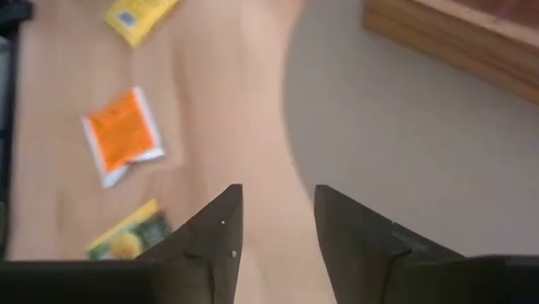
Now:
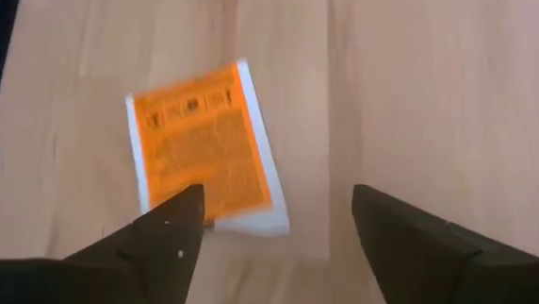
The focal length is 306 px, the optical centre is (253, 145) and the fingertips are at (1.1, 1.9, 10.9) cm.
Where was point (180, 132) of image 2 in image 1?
[111, 126]
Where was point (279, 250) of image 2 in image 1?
[164, 166]
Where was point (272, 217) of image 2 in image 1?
[157, 151]
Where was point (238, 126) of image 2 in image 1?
[136, 117]
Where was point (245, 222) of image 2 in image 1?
[145, 156]
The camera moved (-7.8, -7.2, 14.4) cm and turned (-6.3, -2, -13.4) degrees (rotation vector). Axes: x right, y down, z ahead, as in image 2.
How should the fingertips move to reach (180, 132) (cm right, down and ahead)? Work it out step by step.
Same point in image 1: (111, 126)
Lens distortion: small
Without the rotation = (111, 126) rotated by (6.3, 2, 13.4) degrees = (133, 61)
Disparity in y = 61 - 132 = -71 px
Pixels from centre = 61 - 145 = -84 px
Depth = (focal length · move down - pixels from centre · move ahead) / disparity = (306 · (-7.2) - (-84) · 14.4) / (-71) = (-2203.2 - (-1209.6)) / (-71) = -993.6 / (-71) = 14.0 cm
Right of the camera = (x - centre x) · depth / focal length = (180 - 253) · 14.0 / 306 = -3.3 cm
Down from the camera = (y - centre y) · depth / focal length = (132 - 145) · 14.0 / 306 = -0.6 cm
Offset = (right, down, depth) - fingertips = (-3.3, -0.6, 14.0) - (1.1, 1.9, 10.9) = (-4.4, -2.5, 3.1) cm
Between the fingers? no
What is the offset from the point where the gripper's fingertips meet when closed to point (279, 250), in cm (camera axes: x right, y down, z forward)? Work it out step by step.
Same point in image 1: (164, 166)
Lens distortion: small
Without the rotation = (164, 166) rotated by (6.3, 2, 13.4) degrees = (177, 113)
Disparity in y = 113 - 250 = -137 px
Pixels from centre = 113 - 145 = -32 px
Depth = (focal length · move down - pixels from centre · move ahead) / disparity = (306 · (-7.2) - (-32) · 14.4) / (-137) = (-2203.2 - (-460.8)) / (-137) = -1742.4 / (-137) = 12.7 cm
Right of the camera = (x - centre x) · depth / focal length = (279 - 253) · 12.7 / 306 = 1.1 cm
Down from the camera = (y - centre y) · depth / focal length = (250 - 145) · 12.7 / 306 = 4.4 cm
Offset = (right, down, depth) - fingertips = (1.1, 4.4, 12.7) - (1.1, 1.9, 10.9) = (0.0, 2.5, 1.8) cm
Between the fingers? no
